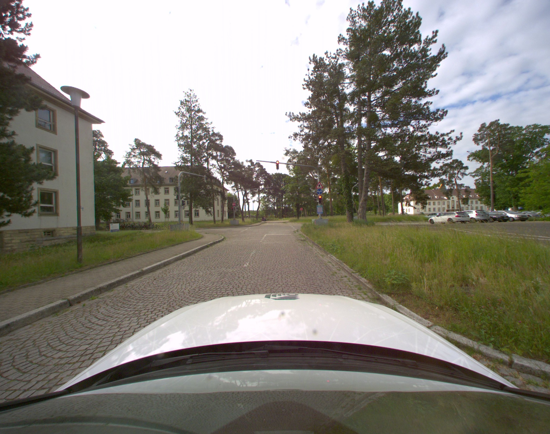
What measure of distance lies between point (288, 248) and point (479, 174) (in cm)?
9449

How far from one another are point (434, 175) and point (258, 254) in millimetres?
19368

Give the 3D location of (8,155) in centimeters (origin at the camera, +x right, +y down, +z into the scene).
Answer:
(-1002, -220, 762)

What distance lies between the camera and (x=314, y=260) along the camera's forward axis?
7375 mm

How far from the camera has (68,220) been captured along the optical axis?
61.2 ft

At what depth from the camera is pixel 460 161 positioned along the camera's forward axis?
7661 centimetres

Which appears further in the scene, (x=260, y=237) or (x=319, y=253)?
(x=260, y=237)

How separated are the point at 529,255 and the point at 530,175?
27700 millimetres

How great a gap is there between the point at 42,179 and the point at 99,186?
92.4 ft

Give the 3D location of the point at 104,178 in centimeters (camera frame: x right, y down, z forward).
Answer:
(-2633, -555, 3099)

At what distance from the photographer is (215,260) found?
24.6ft

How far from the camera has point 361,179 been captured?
2124 centimetres

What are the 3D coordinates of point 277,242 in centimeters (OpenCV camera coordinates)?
(-6, 154, 1208)

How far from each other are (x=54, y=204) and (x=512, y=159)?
326 feet

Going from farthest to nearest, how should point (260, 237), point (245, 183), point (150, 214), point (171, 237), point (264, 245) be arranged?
point (150, 214)
point (245, 183)
point (260, 237)
point (171, 237)
point (264, 245)

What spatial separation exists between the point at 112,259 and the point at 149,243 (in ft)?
10.8

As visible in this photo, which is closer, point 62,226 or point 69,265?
point 69,265

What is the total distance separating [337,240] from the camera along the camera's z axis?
9259 millimetres

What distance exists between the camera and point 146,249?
9.20 metres

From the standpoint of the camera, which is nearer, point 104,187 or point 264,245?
point 264,245

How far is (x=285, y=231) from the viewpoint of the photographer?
20.2 m

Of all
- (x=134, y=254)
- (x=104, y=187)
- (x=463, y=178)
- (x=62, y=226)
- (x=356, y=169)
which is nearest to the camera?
(x=134, y=254)

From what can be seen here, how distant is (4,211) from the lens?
835cm
